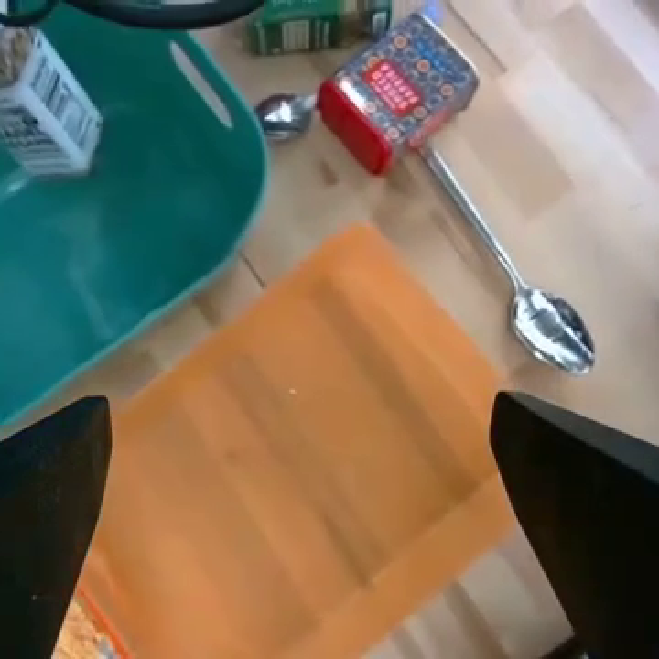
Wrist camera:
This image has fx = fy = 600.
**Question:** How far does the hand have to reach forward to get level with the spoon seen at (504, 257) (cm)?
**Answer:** approximately 29.3 centimeters

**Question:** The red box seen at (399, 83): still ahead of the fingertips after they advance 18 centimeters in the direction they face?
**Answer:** yep

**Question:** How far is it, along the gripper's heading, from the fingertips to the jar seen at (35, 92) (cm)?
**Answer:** approximately 22.0 centimeters

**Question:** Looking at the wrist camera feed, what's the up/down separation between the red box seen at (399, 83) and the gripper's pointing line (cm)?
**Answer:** up by 6.8 centimeters

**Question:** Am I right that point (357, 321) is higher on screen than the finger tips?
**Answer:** yep

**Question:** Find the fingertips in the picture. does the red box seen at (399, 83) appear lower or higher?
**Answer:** higher

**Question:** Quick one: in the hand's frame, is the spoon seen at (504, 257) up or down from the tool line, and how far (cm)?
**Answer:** down by 4.1 centimeters

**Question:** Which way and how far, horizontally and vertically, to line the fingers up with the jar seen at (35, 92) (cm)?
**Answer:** left by 12.2 centimeters / up by 6.1 centimeters

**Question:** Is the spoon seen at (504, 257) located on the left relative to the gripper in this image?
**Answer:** nope

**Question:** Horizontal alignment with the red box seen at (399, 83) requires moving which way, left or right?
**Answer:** right

